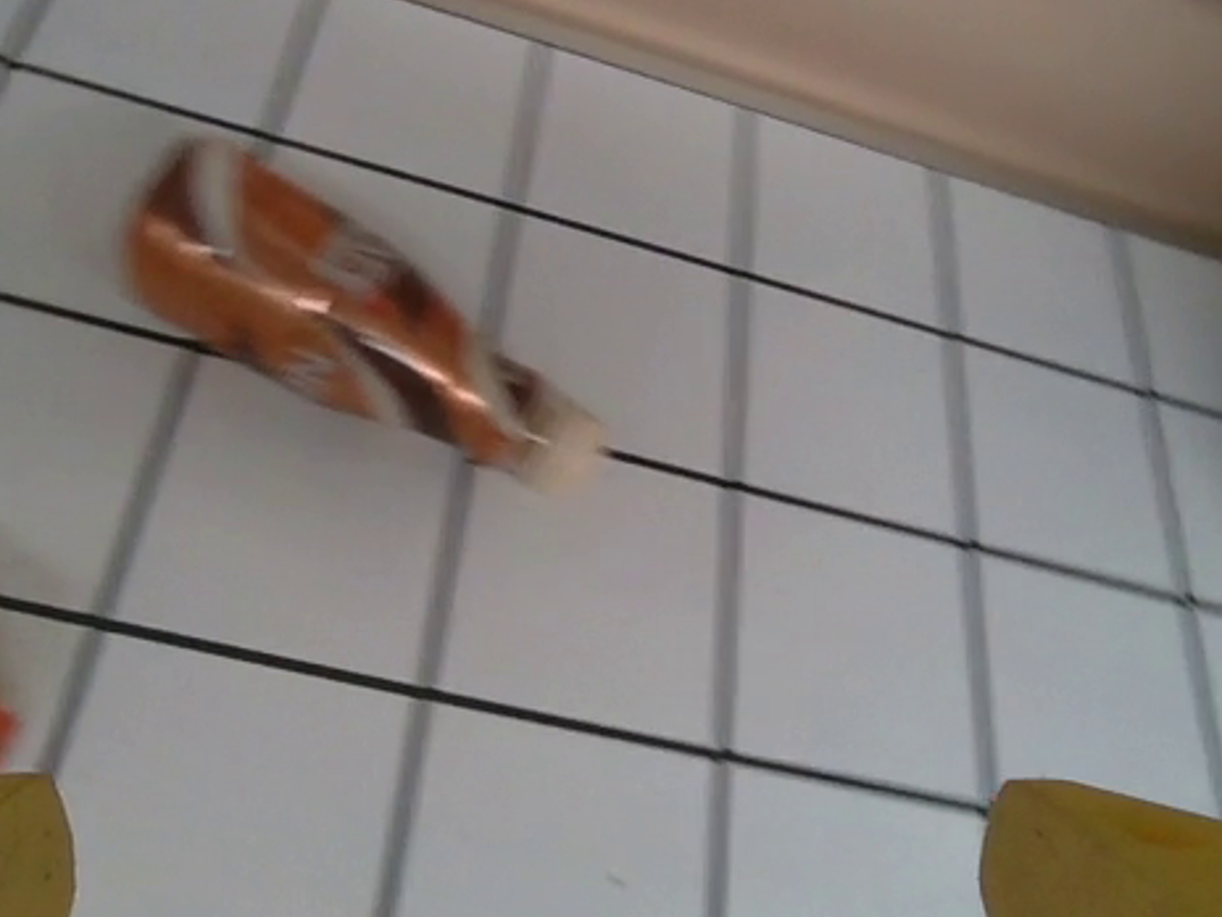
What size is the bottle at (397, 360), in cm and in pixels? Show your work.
Actual size ≈ 16.2 cm
Endpoints: (140, 192), (579, 479)
Apparent size = √((579 − 140)² + (479 − 192)²) = 524 px
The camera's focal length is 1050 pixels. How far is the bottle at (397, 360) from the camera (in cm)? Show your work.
Distance from the camera = focal length × actual size / apparent size = 1050 × 16.2 / 524 = 32.5 cm
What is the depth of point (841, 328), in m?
0.44
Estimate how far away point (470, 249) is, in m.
0.41
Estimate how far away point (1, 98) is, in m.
0.38
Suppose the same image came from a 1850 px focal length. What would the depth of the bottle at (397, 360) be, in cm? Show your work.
Distance from the camera = focal length × actual size / apparent size = 1850 × 16.2 / 524 = 57.2 cm
